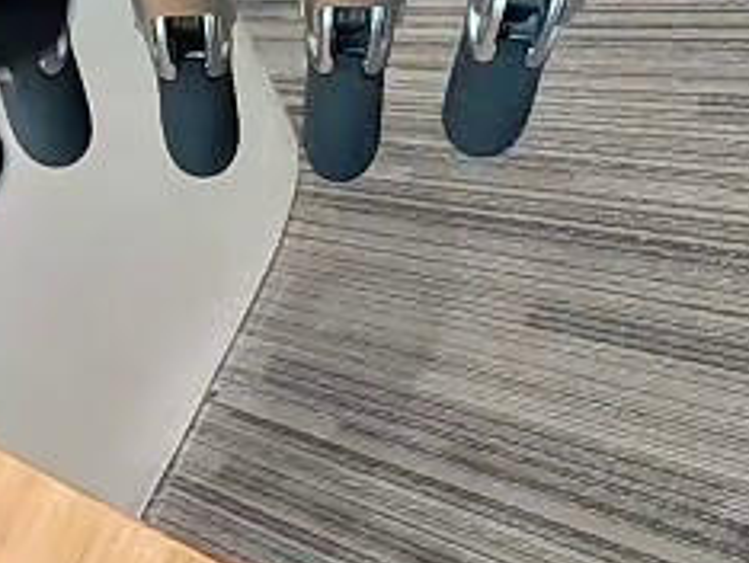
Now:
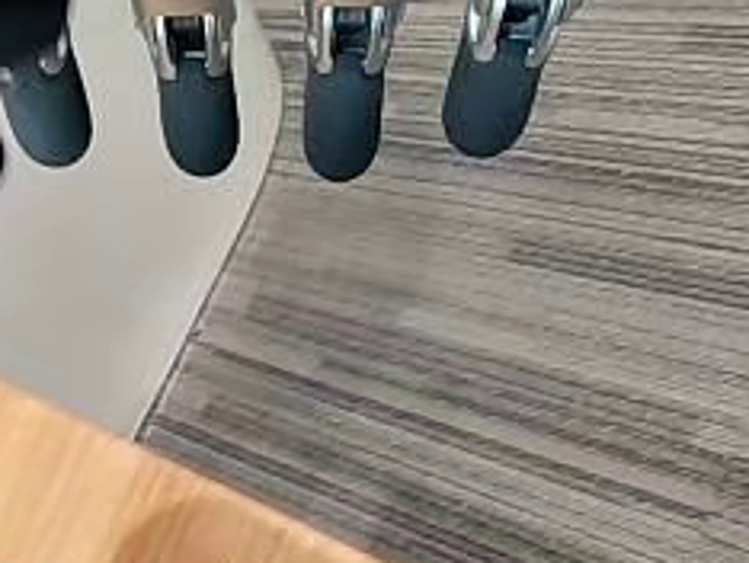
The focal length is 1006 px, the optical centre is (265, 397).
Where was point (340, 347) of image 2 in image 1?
[359, 409]
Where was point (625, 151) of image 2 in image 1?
[642, 218]
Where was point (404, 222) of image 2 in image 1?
[422, 285]
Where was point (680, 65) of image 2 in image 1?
[694, 133]
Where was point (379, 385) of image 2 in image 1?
[398, 449]
